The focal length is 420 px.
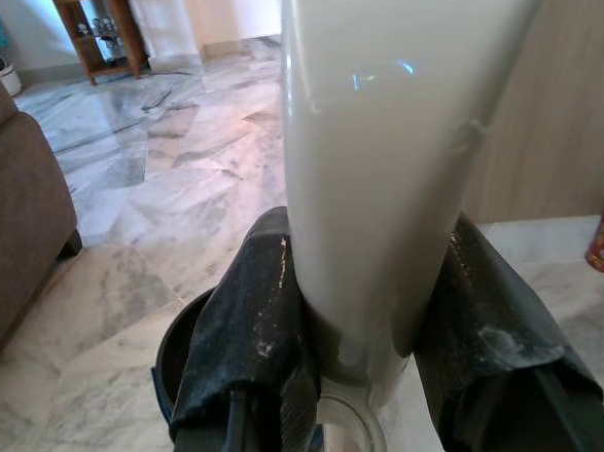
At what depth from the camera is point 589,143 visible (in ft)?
3.31

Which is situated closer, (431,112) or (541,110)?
(431,112)

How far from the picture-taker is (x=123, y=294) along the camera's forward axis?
1.19 meters

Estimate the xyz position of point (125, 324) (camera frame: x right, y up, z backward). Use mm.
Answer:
(-463, -257, -1101)

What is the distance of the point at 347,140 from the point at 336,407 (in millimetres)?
45

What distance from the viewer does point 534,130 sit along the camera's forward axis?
992 millimetres

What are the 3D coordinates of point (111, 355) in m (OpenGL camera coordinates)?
(-0.466, -0.318, -1.028)

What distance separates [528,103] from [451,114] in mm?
1048

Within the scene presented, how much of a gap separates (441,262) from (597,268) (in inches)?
46.41

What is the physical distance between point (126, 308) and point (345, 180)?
3.947 ft

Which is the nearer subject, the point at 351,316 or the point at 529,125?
the point at 351,316

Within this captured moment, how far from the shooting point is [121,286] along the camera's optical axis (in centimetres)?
121.5

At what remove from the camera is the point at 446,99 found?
6.1 cm

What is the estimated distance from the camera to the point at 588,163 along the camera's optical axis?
1047mm

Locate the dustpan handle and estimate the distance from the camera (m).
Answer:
[386, 149], 0.065 m

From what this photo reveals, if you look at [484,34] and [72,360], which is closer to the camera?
[484,34]

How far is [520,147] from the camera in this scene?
1.02m

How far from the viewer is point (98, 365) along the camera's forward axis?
1.01 metres
